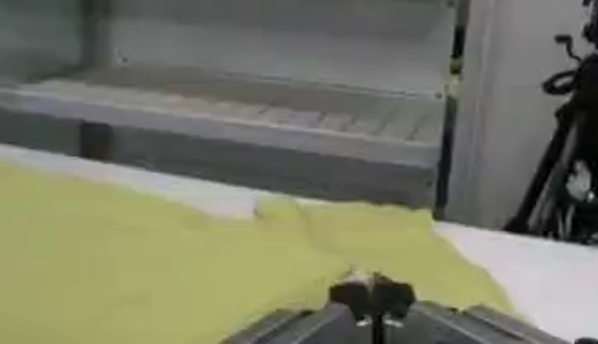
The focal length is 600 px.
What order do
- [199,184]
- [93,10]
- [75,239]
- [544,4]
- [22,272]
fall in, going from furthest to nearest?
[93,10]
[544,4]
[199,184]
[75,239]
[22,272]

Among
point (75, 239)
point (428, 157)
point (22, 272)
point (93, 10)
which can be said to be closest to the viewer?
point (22, 272)

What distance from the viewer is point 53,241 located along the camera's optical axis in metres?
0.461

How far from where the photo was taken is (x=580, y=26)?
1301 millimetres

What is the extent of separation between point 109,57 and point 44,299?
1257 millimetres

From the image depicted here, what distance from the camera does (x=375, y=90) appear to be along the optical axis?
1.330m

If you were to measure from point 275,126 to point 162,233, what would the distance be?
1.843 ft

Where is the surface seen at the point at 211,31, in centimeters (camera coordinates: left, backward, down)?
(20.2, -144.0, -32.9)

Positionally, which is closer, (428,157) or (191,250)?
(191,250)

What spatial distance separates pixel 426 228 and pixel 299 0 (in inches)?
37.50

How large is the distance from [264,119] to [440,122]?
1.087 ft

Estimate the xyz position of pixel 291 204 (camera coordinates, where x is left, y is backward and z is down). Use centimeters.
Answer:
(0.5, -53.6, 2.9)

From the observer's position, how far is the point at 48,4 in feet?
4.523

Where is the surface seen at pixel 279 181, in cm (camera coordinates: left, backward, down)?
(4.4, -144.5, 2.1)

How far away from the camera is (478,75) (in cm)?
123.3

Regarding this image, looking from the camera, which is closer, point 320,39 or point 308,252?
point 308,252

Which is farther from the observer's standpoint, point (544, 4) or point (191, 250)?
point (544, 4)

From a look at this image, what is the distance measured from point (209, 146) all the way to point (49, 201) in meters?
0.965

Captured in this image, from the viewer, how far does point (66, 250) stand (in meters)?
0.448

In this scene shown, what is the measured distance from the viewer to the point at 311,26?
4.419ft

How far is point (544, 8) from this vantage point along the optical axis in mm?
1329

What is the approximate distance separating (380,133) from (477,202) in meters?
0.535

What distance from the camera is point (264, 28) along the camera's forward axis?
1389 millimetres
